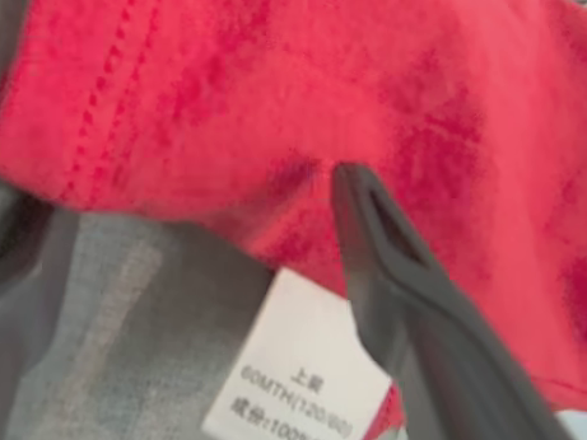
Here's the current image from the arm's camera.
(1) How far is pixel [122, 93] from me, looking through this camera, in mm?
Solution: Around 81 mm.
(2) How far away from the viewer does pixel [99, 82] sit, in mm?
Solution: Around 79 mm.
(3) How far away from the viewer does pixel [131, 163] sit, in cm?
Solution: Around 8.5 cm.
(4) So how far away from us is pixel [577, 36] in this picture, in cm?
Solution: Around 14.6 cm.
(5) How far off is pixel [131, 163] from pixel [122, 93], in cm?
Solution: Around 1.0 cm.
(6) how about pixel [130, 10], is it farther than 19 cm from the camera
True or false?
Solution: False.
